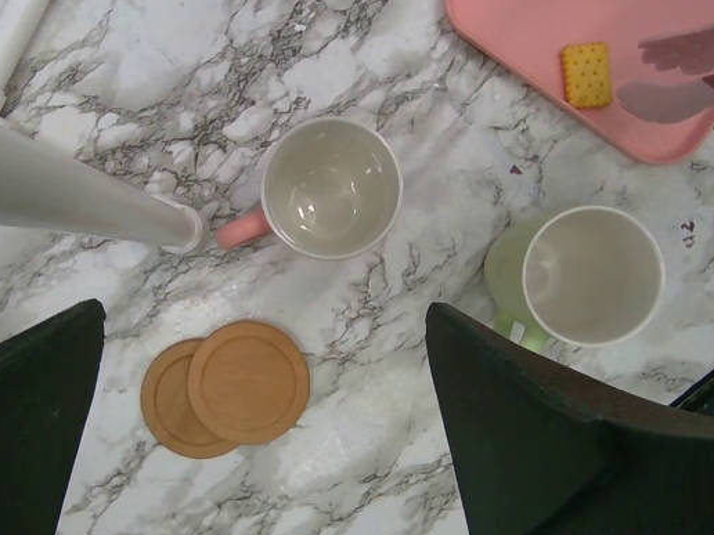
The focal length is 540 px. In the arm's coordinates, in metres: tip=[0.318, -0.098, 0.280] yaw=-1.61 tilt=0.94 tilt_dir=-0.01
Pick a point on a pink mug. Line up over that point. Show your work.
Pink mug: at (331, 177)
Where the gripper would land: (292, 295)
Error right in the image ≈ 0.029 m
Error up in the image ≈ 0.087 m
Image right, in the arm's axes = (cos(yaw), sin(yaw)) = (cos(-1.61), sin(-1.61)) = (-0.039, -0.999)
Image up, in the arm's axes = (-sin(yaw), cos(yaw)) = (0.999, -0.039)
Move = error right × image right + error up × image up = 0.029 × (-0.039, -0.999) + 0.087 × (0.999, -0.039) = (0.086, -0.032) m
Target = tip + move = (0.318, -0.098) + (0.086, -0.032) = (0.404, -0.130) m
Distance to move = √(0.086² + (-0.032)²) = 0.092 m
Lined up before the move (within 0.02 m)? 0.092 ≥ 0.02, so no
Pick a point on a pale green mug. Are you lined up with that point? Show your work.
Pale green mug: at (577, 274)
Where the gripper would land: (292, 295)
Error right in the image ≈ 0.201 m
Error up in the image ≈ 0.016 m
Image right, in the arm's axes = (cos(yaw), sin(yaw)) = (cos(-1.61), sin(-1.61)) = (-0.039, -0.999)
Image up, in the arm's axes = (-sin(yaw), cos(yaw)) = (0.999, -0.039)
Move = error right × image right + error up × image up = 0.201 × (-0.039, -0.999) + 0.016 × (0.999, -0.039) = (0.008, -0.201) m
Target = tip + move = (0.318, -0.098) + (0.008, -0.201) = (0.326, -0.299) m
Distance to move = √(0.008² + (-0.201)²) = 0.201 m
Lined up (within 0.02 m)? 0.201 ≥ 0.02, so no
